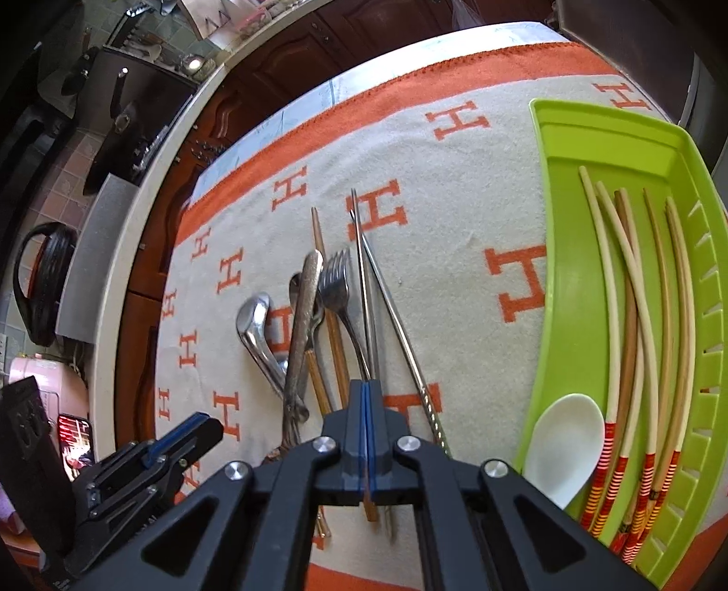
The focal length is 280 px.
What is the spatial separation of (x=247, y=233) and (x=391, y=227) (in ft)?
0.571

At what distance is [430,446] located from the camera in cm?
7.4

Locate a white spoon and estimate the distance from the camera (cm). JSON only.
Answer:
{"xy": [565, 453], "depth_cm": 9.3}

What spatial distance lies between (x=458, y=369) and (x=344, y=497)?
0.099m

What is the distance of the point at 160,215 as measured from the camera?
0.462 meters

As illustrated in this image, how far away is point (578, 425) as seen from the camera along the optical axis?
0.094m

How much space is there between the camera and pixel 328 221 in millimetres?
224

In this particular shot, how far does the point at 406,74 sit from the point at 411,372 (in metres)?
0.307

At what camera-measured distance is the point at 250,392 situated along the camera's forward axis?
21.5 cm

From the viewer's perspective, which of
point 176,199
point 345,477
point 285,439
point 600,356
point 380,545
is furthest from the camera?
point 176,199

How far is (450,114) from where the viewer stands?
0.647ft

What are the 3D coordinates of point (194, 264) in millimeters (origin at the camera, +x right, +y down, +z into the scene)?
(-234, -47, 340)

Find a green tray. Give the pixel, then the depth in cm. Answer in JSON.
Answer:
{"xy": [554, 135], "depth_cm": 12.4}

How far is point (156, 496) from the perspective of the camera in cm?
8.1

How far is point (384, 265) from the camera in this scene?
0.186m

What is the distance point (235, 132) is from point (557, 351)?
910mm

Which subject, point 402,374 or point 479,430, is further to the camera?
point 402,374

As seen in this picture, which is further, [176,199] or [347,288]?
[176,199]

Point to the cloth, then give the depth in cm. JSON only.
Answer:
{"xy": [455, 227], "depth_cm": 16.8}

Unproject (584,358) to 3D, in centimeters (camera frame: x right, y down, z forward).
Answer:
(11.1, 3.0, 10.7)
